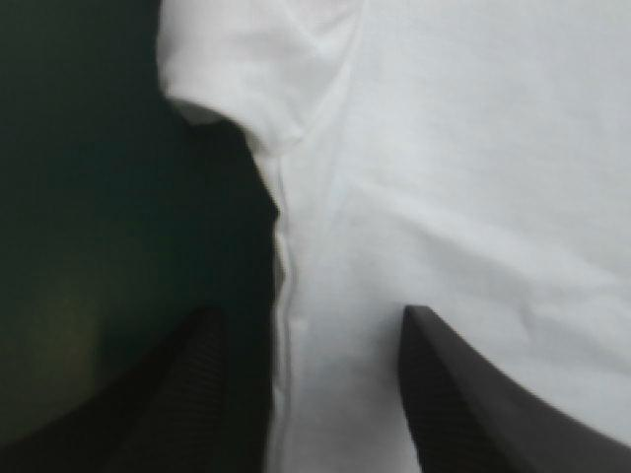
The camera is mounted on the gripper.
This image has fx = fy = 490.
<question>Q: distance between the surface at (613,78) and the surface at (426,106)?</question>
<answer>approximately 5.4 centimeters</answer>
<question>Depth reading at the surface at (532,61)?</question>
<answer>approximately 13.5 centimeters</answer>
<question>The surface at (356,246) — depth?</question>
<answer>approximately 12.8 centimeters</answer>
